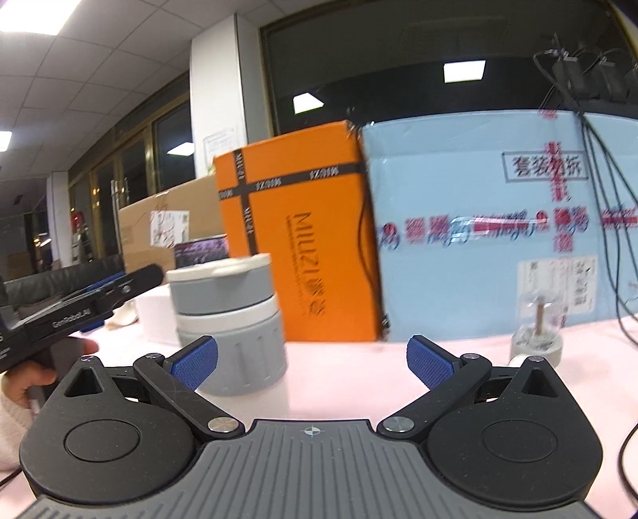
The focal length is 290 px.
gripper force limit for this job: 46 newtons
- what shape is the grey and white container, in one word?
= cylindrical
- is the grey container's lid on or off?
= it's on
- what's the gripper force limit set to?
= 46 newtons
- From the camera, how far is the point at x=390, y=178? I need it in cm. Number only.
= 34.7
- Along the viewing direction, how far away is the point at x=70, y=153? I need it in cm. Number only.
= 332.5
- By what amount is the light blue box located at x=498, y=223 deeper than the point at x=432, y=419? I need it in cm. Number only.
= 25.2
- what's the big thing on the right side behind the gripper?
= a light blue box
